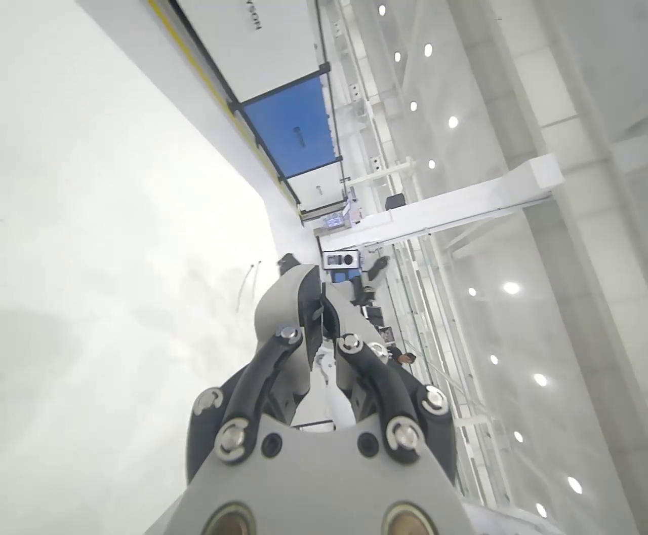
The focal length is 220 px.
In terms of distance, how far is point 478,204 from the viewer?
3001mm

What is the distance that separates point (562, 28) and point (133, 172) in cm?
442.4

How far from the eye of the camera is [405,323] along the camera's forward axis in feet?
14.917

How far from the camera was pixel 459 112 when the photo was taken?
3.425 meters

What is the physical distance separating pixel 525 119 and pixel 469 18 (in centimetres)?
170.3

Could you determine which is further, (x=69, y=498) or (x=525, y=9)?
(x=525, y=9)

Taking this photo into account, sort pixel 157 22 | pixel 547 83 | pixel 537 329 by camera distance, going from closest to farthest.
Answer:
1. pixel 157 22
2. pixel 547 83
3. pixel 537 329

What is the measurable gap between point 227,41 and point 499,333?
4702 mm

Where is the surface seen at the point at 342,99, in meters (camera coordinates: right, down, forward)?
(0.467, -2.958, 3.891)

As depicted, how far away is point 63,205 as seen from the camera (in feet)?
0.655

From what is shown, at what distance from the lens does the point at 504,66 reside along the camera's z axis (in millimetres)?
2882

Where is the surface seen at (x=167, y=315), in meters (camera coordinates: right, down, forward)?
(-0.189, 0.057, 0.287)

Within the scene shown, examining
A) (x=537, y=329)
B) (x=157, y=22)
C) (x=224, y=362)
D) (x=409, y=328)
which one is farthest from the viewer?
(x=409, y=328)

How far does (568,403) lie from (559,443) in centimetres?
60.4

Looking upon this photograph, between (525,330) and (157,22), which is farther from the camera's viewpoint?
(525,330)

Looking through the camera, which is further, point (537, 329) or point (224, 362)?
point (537, 329)

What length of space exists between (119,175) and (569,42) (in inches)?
171.93

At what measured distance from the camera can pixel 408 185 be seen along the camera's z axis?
4.334m

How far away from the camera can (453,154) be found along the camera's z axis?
3.650 m

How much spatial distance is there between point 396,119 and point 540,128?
7.625 feet

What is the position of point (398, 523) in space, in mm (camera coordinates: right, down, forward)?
(17, 52, 46)

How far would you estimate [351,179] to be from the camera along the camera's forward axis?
4.083 m

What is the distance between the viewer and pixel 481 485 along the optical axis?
3947mm
